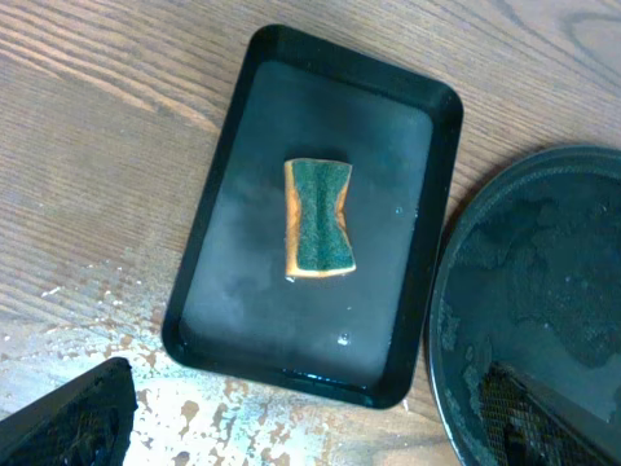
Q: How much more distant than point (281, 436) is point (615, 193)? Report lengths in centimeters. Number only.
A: 9.0
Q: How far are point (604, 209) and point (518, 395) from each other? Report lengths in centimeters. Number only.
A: 42.2
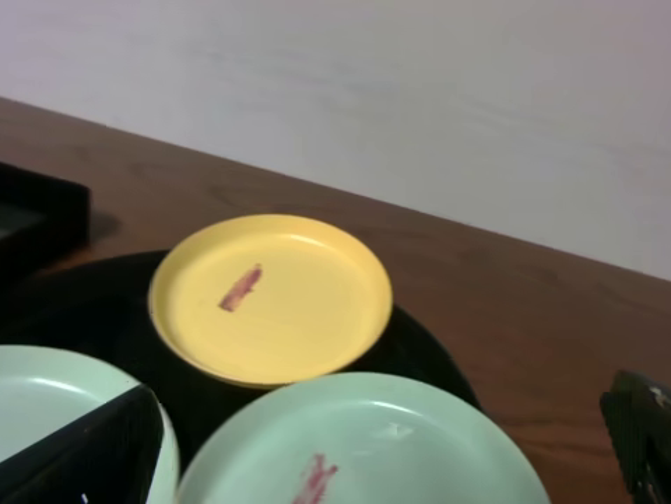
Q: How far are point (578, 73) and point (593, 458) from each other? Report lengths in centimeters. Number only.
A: 38.4
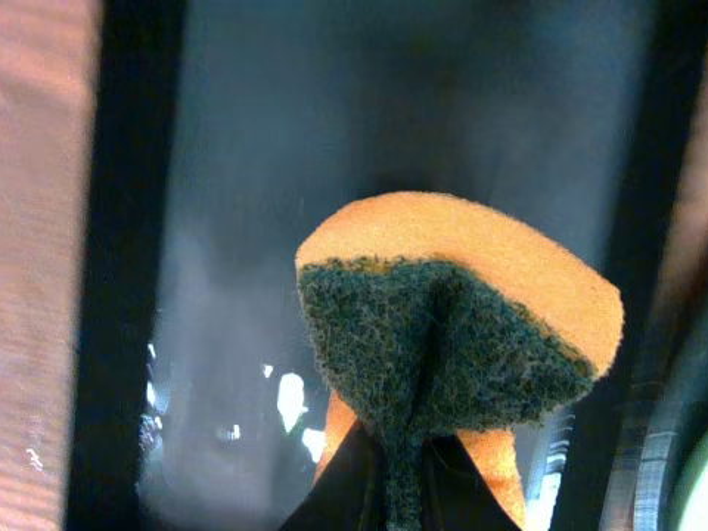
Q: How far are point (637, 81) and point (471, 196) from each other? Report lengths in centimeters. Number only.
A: 7.6
